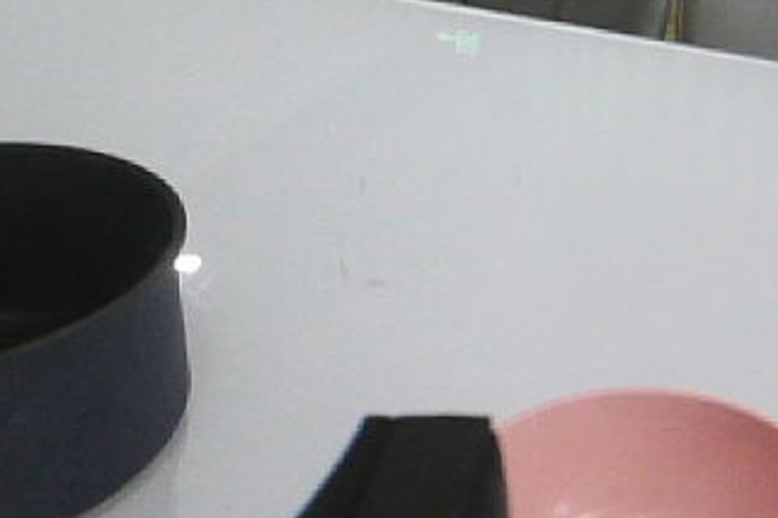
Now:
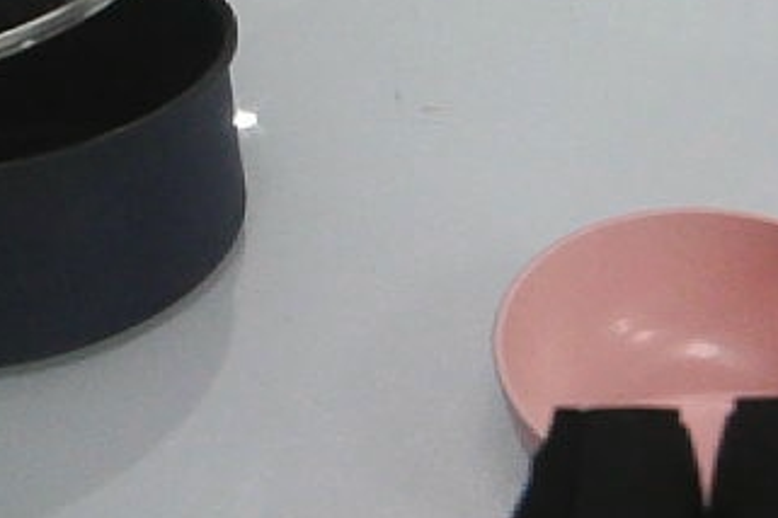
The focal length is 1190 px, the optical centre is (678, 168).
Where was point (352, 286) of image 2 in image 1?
[294, 471]
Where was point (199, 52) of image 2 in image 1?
[145, 243]
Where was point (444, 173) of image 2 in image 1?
[389, 349]
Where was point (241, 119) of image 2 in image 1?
[186, 302]
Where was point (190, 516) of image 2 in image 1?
out of view
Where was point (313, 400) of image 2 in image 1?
out of view
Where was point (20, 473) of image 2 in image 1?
out of view
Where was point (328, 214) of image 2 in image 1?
[271, 395]
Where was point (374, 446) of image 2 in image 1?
out of view
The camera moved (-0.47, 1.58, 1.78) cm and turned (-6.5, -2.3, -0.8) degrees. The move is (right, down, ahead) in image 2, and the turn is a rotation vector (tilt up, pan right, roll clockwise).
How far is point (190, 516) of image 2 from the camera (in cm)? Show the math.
Same point in image 1: out of view, so can't triangulate
Estimated depth ≈ 36.9 cm
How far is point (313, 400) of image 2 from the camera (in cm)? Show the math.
Same point in image 1: out of view, so can't triangulate
Estimated depth ≈ 41.3 cm
